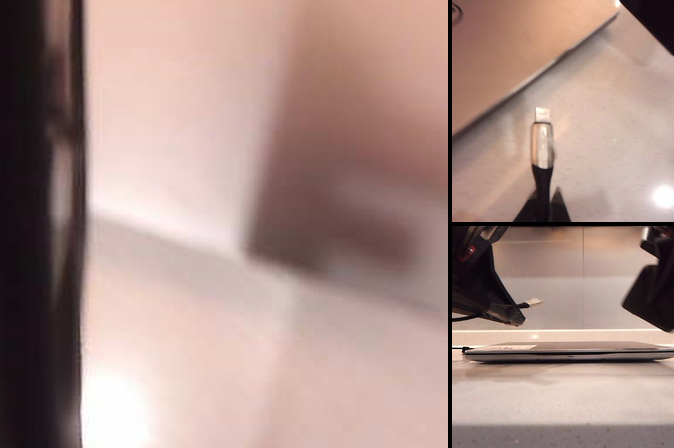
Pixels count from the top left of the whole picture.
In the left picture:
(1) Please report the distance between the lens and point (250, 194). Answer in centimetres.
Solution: 15.6 cm.
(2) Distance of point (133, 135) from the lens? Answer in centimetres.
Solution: 16.1 cm.
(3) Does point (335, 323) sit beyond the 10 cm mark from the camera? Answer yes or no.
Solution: Yes.
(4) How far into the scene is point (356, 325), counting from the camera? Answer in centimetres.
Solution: 17.6 cm.
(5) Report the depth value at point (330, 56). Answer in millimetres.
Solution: 148 mm.
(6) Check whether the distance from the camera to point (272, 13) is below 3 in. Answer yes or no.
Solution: No.
